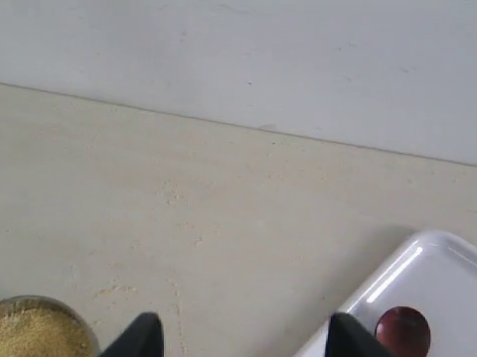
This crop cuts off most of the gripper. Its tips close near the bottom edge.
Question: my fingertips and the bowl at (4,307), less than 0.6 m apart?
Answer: yep

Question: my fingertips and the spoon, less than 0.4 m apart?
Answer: yep

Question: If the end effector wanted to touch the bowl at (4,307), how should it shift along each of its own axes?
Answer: left: 0.196 m / down: 0.139 m / forward: 0.253 m

